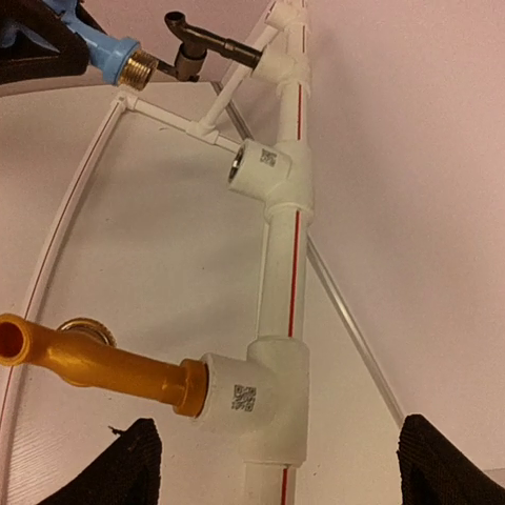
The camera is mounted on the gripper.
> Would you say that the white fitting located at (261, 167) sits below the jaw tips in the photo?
No.
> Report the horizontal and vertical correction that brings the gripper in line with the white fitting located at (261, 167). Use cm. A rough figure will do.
1 centimetre left; 4 centimetres up.
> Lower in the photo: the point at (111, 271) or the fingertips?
In the photo, the fingertips appear lower than the point at (111, 271).
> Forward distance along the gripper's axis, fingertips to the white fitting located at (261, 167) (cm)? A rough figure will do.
17 centimetres.
